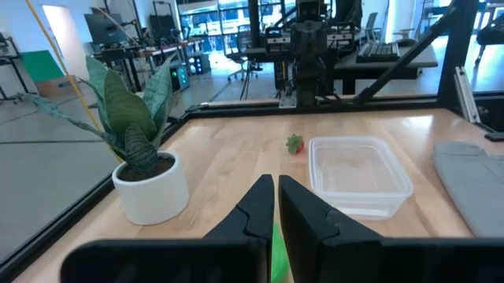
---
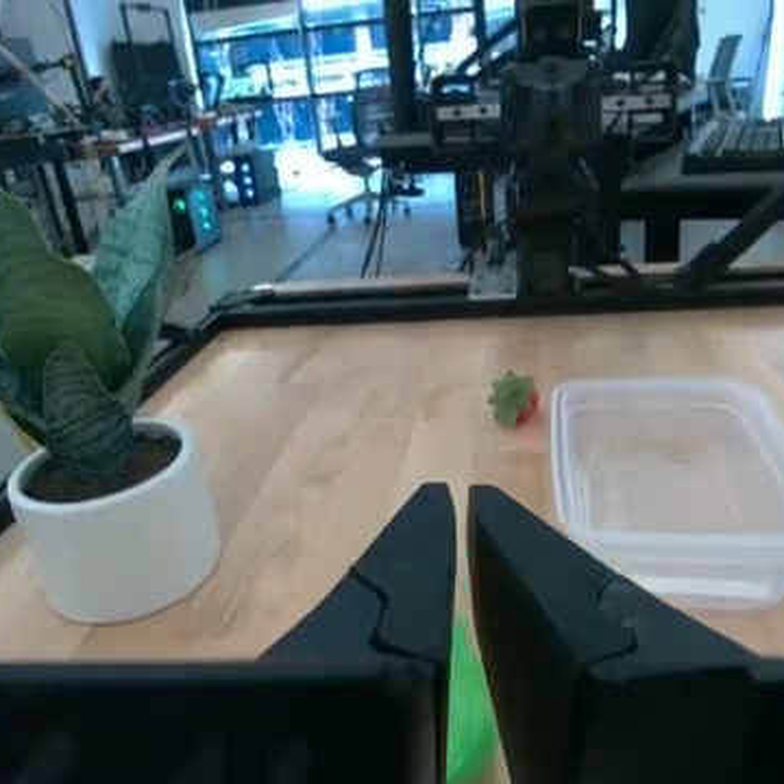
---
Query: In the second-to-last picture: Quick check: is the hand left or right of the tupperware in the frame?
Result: left
